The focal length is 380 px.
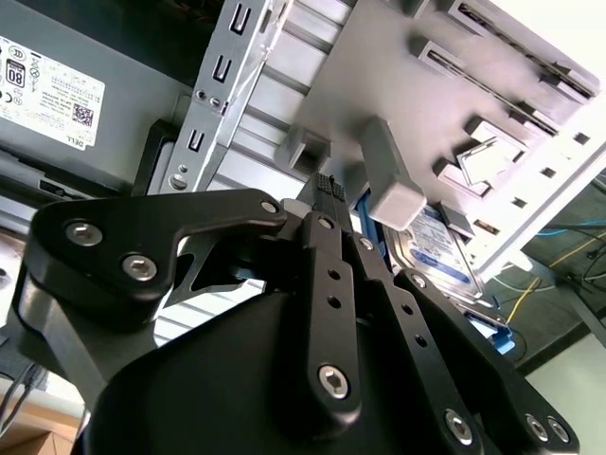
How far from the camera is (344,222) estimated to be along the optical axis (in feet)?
0.46

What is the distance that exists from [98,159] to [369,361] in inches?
7.55

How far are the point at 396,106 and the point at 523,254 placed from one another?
127.0 centimetres

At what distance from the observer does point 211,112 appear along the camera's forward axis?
0.18 m

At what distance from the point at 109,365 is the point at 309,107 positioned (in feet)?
1.02

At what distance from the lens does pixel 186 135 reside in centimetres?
18.4

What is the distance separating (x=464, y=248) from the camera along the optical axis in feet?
1.12

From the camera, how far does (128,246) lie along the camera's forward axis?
0.246 feet

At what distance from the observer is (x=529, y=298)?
1.54 m

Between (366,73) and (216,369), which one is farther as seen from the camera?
(366,73)

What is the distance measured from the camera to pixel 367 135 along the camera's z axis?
339 millimetres

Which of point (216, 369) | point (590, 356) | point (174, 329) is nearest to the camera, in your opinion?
point (216, 369)

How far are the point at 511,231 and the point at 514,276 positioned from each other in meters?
1.25

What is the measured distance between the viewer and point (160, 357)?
0.204 feet

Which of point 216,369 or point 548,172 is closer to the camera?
point 216,369

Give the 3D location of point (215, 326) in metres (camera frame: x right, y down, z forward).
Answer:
(-0.017, 0.020, 0.074)

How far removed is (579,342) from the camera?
162.7 centimetres

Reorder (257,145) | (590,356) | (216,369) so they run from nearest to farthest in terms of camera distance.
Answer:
(216,369), (257,145), (590,356)

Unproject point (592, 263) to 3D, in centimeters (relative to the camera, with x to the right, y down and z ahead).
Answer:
(111.7, 14.8, 142.5)

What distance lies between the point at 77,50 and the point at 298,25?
0.19 m

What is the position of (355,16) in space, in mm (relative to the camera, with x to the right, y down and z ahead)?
(43, -168, 300)

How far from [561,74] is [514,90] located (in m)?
0.04

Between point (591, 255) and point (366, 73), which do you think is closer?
point (366, 73)
